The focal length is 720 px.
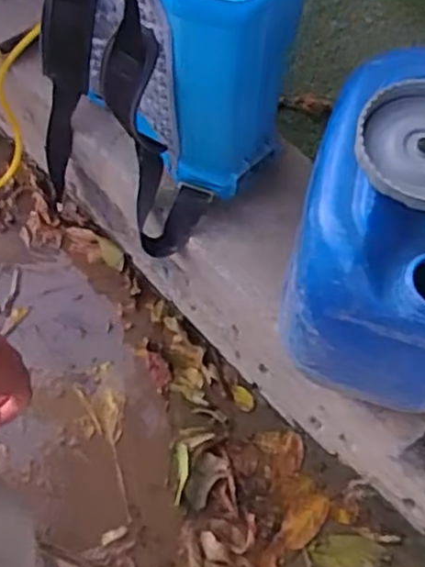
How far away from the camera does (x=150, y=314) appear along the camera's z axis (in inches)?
60.22

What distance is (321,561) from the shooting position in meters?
1.359

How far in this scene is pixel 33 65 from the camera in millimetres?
1194

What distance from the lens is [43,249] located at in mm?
1615

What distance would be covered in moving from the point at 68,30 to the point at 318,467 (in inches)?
36.93

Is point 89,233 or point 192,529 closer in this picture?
point 192,529

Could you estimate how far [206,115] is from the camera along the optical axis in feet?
3.191

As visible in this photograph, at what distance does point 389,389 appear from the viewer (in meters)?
0.898

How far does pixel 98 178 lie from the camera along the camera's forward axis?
1259mm

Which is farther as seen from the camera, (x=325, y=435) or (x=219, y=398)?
(x=219, y=398)

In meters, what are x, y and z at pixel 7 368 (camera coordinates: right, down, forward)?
(-0.196, 0.080, 0.695)

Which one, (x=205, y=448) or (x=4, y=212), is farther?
(x=4, y=212)

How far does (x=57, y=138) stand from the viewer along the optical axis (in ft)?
4.039

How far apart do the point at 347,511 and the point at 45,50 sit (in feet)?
3.220

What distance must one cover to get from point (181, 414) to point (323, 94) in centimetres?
68.2

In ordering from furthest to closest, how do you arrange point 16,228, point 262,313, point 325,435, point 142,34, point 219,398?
point 16,228 > point 219,398 > point 325,435 > point 262,313 > point 142,34

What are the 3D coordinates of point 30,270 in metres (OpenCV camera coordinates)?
(-0.407, -0.031, 1.610)

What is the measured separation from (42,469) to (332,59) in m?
0.946

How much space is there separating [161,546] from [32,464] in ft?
0.937

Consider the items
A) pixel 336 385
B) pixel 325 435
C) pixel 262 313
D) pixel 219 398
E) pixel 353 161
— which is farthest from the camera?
pixel 219 398

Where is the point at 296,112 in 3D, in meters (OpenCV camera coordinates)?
(0.148, -0.300, 1.236)

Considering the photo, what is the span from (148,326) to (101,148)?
46.5 centimetres

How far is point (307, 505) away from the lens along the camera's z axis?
1.394m
